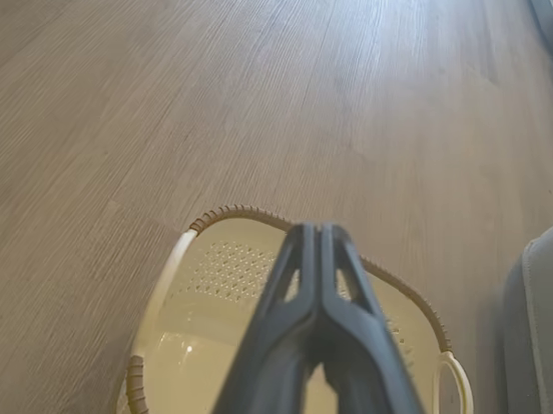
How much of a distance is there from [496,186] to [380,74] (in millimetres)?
355

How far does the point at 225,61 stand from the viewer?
32.44 inches

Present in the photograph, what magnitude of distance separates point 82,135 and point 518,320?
64.1 cm

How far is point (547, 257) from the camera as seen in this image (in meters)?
0.676

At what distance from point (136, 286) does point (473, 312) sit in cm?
53.4

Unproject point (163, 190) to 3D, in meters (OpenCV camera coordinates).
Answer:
(-0.140, -0.021, 0.635)

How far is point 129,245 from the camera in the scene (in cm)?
57.7

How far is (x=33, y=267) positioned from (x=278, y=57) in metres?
0.562

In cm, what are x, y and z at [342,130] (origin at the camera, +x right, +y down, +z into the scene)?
(11.7, -13.8, 87.2)

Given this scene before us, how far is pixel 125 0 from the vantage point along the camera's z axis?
79.1 centimetres

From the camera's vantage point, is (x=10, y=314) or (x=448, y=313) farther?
(x=448, y=313)

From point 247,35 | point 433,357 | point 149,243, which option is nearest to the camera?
point 433,357

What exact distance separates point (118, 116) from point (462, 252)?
60.4cm

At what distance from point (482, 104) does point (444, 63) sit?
14.5 centimetres

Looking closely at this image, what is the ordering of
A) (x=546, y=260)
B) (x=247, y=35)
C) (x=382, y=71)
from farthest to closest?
1. (x=382, y=71)
2. (x=247, y=35)
3. (x=546, y=260)

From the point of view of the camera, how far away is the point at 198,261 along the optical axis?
0.493 m

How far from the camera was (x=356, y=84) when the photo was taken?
974mm

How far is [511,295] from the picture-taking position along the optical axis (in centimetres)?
72.9

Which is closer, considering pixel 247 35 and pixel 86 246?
pixel 86 246

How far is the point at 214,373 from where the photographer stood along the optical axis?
0.531m

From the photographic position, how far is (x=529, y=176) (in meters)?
1.138

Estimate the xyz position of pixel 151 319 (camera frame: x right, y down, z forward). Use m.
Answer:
(-0.090, 0.082, 0.376)

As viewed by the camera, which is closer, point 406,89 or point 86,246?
point 86,246
